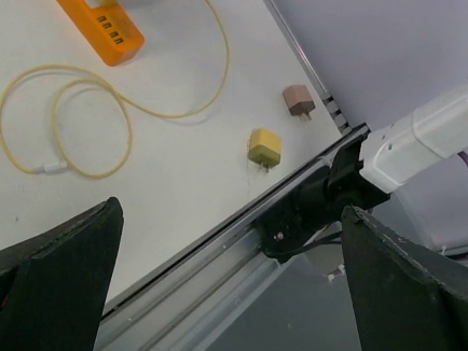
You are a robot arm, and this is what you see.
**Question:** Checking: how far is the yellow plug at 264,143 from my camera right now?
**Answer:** It's roughly 59.6 cm from the lens.

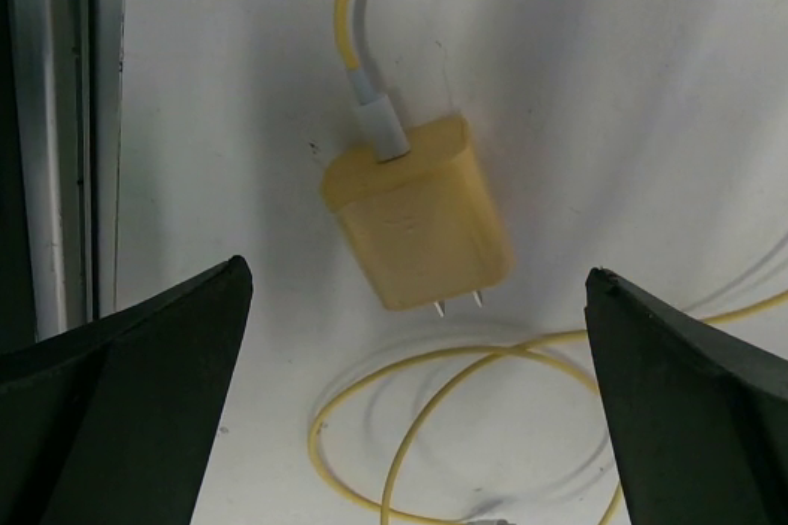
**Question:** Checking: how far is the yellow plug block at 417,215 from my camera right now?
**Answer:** It's roughly 15.1 cm from the lens.

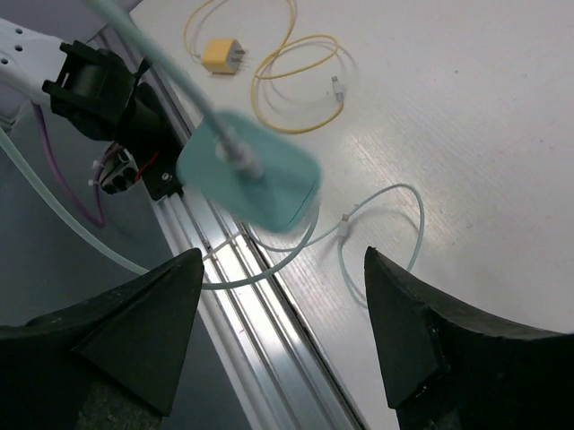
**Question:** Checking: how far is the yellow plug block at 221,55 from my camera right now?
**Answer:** It's roughly 46.8 cm from the lens.

